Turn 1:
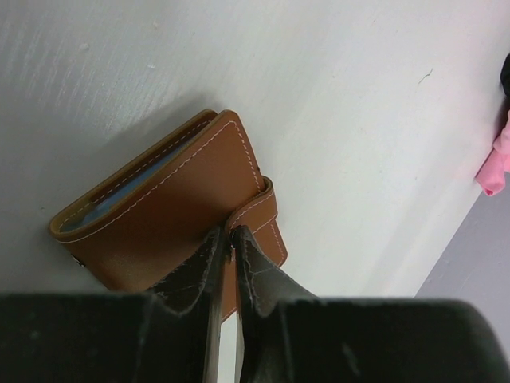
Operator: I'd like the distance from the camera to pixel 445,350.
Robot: Estimated at 3.2 centimetres.
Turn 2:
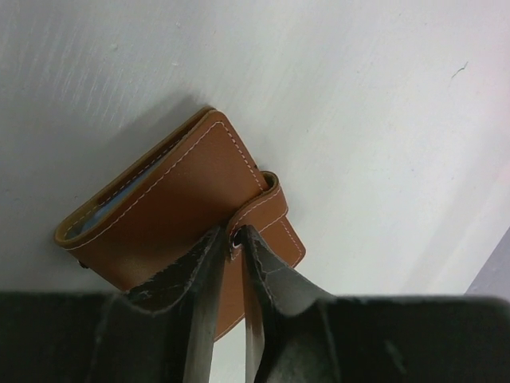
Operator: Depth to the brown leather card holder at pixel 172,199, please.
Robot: Looks like 12.6 centimetres.
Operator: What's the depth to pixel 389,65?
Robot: Estimated at 19.0 centimetres.
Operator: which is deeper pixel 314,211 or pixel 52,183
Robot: Pixel 314,211 is the more distant one.
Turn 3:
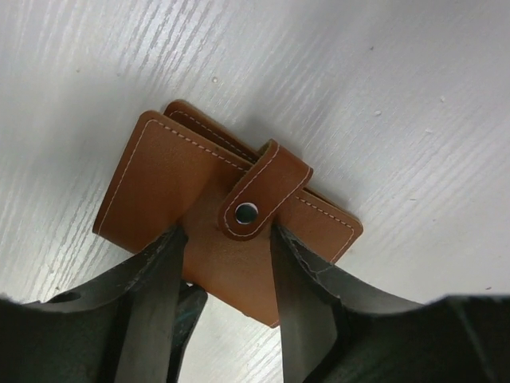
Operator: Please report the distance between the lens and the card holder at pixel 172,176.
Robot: Depth: 13.8 centimetres.
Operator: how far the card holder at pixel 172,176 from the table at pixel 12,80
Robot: ~8.3 centimetres
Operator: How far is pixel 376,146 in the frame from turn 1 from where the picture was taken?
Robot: About 24.1 centimetres from the camera.
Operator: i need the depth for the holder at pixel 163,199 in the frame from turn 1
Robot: Its depth is about 12.3 centimetres.
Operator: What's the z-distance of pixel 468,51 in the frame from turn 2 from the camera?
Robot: It's roughly 23.5 centimetres from the lens.
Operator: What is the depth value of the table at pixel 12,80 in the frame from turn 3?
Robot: About 14.1 centimetres.
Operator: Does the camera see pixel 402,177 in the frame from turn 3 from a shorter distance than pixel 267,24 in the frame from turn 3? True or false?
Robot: False.
